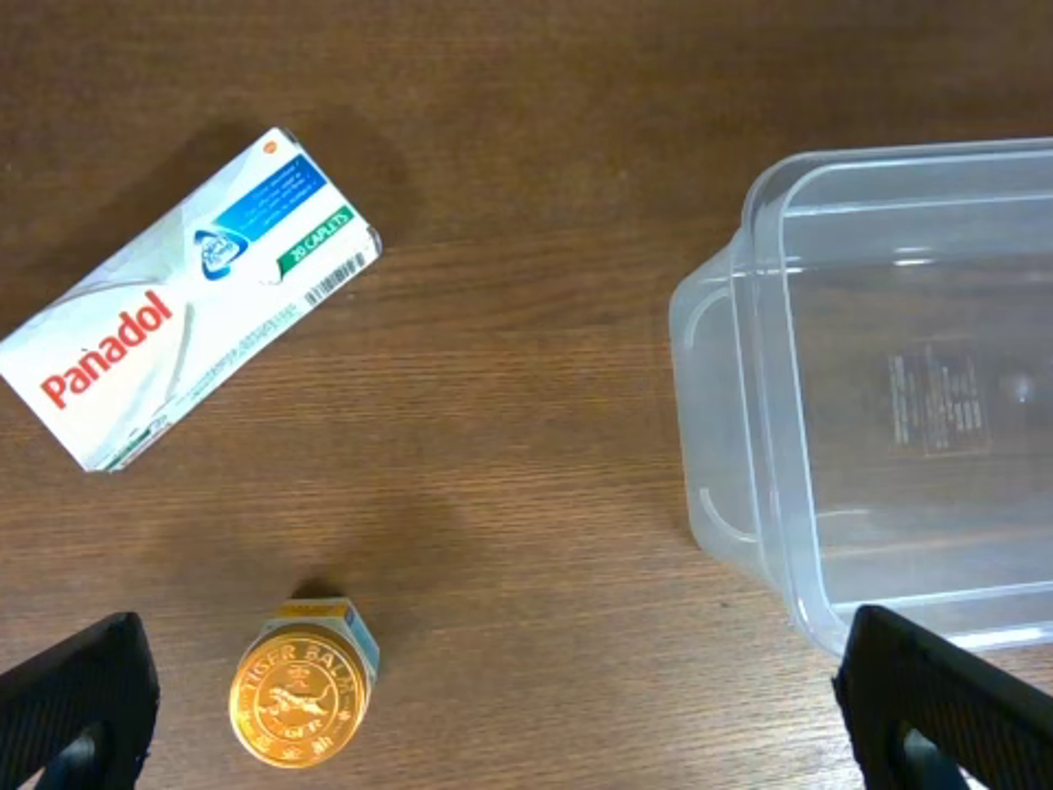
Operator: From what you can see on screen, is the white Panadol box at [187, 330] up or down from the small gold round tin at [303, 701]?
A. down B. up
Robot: B. up
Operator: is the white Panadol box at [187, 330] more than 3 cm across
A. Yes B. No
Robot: A. Yes
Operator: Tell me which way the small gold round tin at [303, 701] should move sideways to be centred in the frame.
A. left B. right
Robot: B. right
